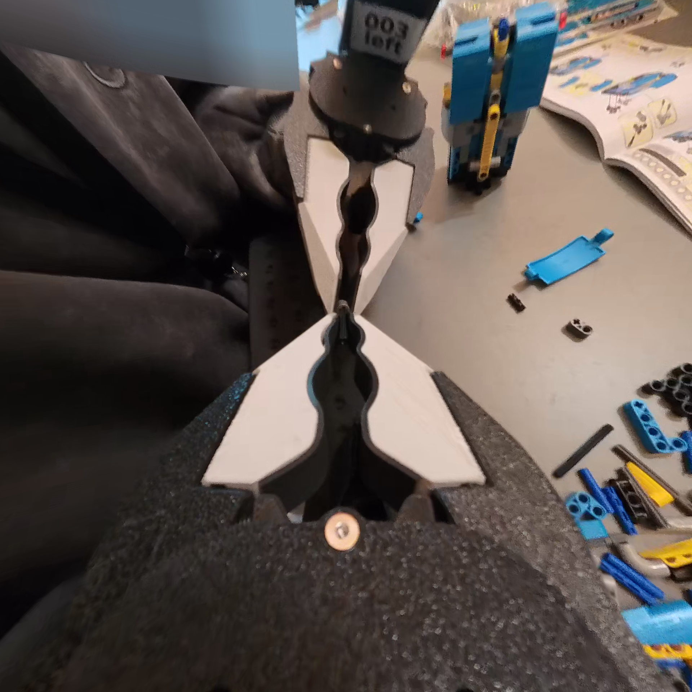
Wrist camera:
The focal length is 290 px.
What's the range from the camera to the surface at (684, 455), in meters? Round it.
roughly 0.17 m
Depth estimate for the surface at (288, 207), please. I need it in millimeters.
roughly 308 mm
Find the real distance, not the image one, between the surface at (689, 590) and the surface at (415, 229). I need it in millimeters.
roughly 298 mm
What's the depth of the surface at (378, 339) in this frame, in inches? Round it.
roughly 4 in
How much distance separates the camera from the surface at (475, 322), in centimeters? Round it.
roughly 23 cm
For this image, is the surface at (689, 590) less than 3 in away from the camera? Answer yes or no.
no
